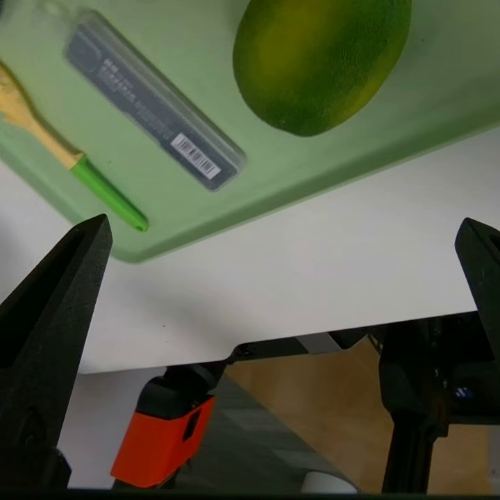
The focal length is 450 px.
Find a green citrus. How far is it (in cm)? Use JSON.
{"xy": [319, 58], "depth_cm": 16.8}
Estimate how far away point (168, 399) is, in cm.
61.9
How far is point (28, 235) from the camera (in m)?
0.490
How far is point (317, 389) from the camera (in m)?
2.084
